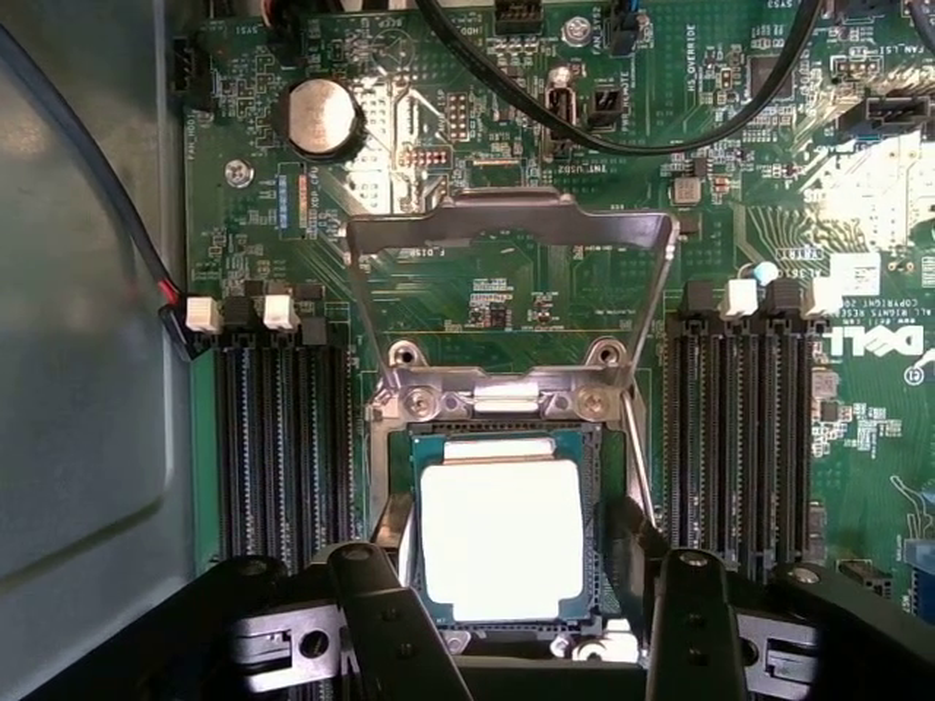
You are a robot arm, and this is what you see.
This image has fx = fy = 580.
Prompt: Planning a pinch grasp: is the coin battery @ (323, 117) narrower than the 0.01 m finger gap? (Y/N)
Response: N.

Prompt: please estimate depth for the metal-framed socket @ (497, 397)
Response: About 0.154 m.

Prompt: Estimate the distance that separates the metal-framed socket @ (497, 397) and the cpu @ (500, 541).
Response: About 0.038 m.

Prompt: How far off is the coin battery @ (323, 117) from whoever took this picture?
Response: About 0.157 m.

